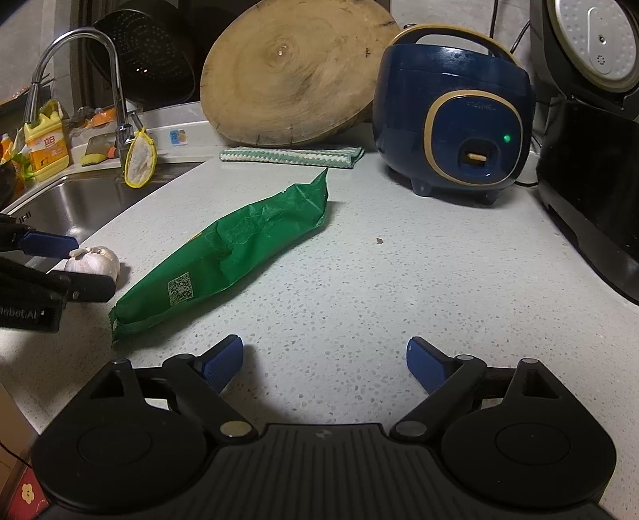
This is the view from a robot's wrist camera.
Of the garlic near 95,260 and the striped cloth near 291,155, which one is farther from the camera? striped cloth
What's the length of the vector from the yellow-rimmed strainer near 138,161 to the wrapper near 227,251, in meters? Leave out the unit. 0.464
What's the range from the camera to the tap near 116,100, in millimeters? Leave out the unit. 443
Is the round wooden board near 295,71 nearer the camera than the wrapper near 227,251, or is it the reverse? wrapper
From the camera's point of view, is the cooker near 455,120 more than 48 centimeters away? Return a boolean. false
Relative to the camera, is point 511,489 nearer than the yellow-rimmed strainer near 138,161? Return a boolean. true
